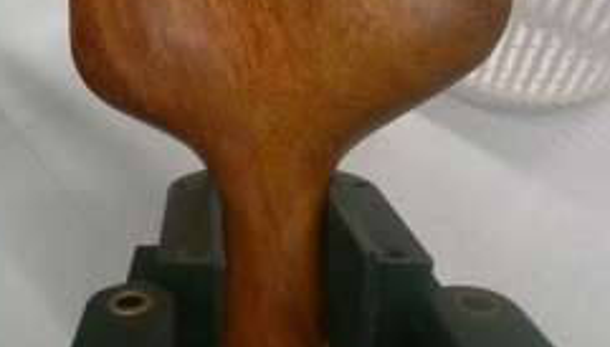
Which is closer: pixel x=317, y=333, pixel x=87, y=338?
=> Pixel x=87, y=338
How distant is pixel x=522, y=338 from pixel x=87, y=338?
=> 0.050 m
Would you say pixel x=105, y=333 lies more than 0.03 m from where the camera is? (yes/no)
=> Yes
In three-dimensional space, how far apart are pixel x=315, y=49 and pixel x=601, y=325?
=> 0.195 m
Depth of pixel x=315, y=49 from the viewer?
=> 0.082 m
